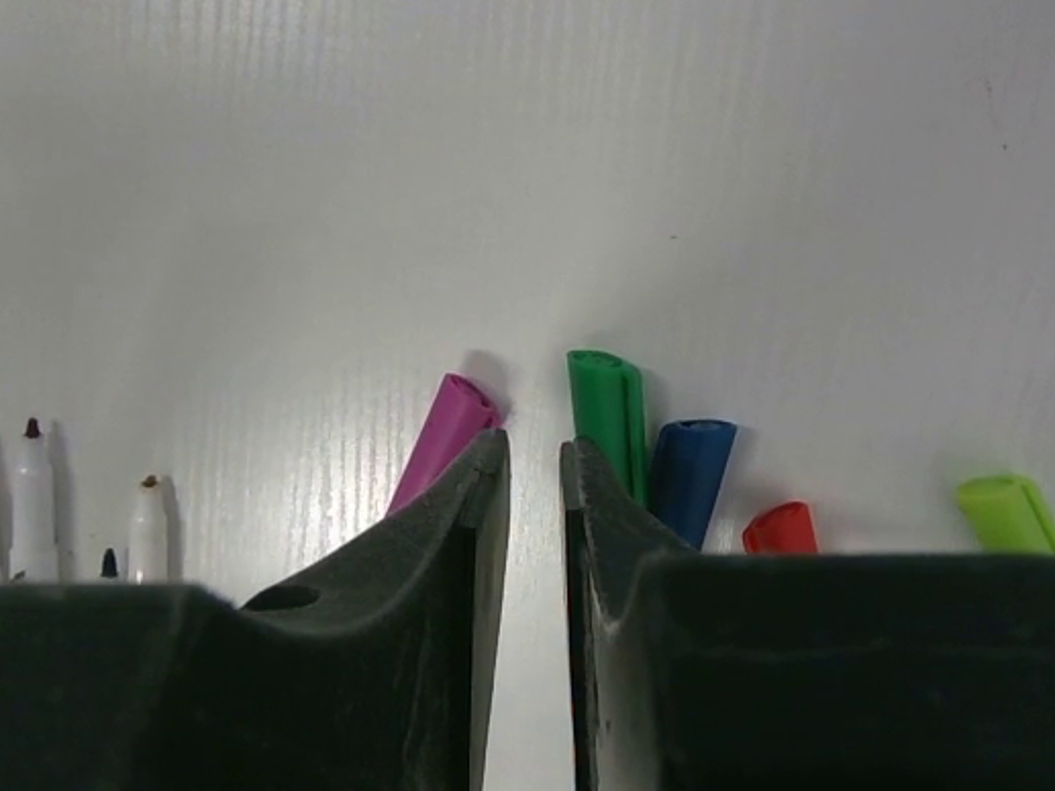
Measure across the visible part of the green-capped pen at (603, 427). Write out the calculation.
Physical size ≈ 1.4 cm
Edge pixels: (575, 430), (642, 424)
Size in the image = √((642 − 575)² + (430 − 424)²) = 67 px
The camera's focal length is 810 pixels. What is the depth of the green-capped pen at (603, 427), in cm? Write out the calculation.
Distance = focal length × physical size ÷ size in the image = 810 × 1.4 ÷ 67 = 16.9 cm
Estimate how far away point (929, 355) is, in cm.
15.7
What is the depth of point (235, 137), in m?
0.170
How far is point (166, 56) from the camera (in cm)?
16.9
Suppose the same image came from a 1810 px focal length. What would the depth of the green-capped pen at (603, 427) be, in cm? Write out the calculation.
Distance = focal length × physical size ÷ size in the image = 1810 × 1.4 ÷ 67 = 37.8 cm
